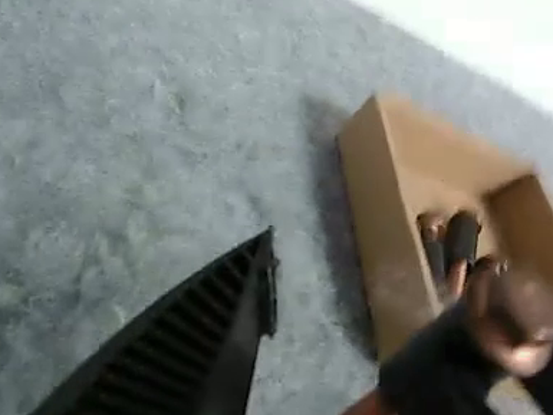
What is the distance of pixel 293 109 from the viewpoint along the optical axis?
14.85 inches

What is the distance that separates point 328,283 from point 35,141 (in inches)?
5.71

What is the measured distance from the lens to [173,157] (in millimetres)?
298

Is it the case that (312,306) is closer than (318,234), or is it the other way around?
(312,306)

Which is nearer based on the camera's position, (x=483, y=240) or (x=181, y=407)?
(x=181, y=407)

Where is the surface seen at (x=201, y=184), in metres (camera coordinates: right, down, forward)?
(-0.034, -0.011, 0.298)

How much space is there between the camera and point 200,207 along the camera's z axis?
29.0cm

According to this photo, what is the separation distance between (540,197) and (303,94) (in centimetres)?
17.5

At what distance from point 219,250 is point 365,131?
124 millimetres

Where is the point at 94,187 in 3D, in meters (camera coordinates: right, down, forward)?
(-0.073, -0.008, 0.263)

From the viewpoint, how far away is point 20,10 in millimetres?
292

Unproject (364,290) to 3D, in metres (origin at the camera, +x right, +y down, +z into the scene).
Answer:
(0.044, 0.041, 0.325)

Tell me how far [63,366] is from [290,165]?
165 mm

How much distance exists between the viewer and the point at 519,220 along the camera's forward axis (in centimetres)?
43.5

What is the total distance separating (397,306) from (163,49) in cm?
17.6

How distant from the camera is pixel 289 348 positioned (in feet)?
0.908

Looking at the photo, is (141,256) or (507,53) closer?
(141,256)

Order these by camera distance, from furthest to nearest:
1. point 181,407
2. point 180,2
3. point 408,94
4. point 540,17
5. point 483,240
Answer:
point 540,17 → point 408,94 → point 483,240 → point 180,2 → point 181,407

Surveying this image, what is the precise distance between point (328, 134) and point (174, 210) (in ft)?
0.444

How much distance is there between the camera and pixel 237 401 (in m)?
0.110

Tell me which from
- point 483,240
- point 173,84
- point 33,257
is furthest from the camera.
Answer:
point 483,240

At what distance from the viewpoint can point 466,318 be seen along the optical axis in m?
0.121

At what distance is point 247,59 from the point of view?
377 millimetres
